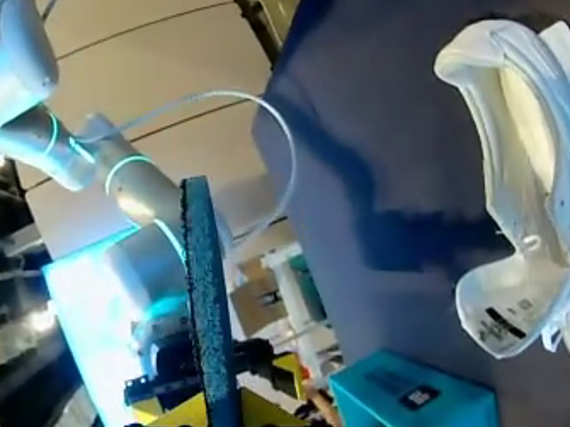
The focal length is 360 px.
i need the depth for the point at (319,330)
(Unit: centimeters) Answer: That's 196.5 centimeters.
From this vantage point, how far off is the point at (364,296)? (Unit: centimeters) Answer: The depth is 74.7 centimeters.
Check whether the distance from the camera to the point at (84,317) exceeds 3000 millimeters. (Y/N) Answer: N
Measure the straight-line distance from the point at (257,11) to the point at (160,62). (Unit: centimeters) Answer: The distance is about 80.4 centimeters.
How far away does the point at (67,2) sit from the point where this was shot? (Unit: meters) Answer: 1.918 meters from the camera.
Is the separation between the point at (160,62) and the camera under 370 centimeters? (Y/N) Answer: Y
